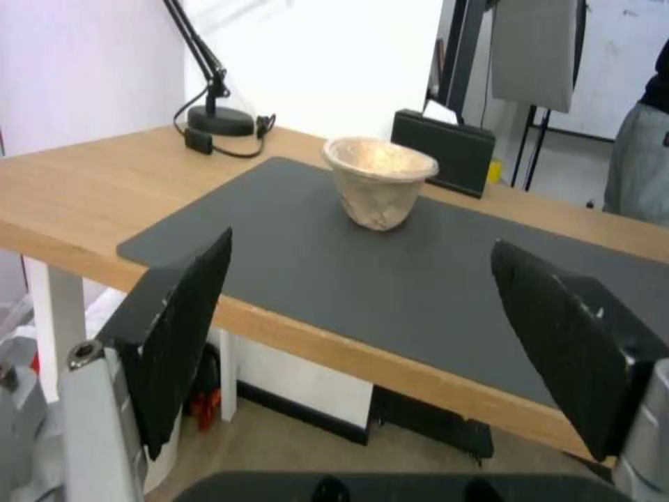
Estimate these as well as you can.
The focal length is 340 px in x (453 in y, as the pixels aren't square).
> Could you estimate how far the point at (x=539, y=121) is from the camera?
2.405 metres
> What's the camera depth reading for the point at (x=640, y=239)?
0.646 metres
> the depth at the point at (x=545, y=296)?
0.094 metres
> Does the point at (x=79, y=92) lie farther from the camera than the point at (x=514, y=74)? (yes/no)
no
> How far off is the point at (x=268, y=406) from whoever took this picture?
1.212 metres
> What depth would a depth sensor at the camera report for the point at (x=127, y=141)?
0.574 metres
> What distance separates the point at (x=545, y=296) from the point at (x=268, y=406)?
1.225 metres
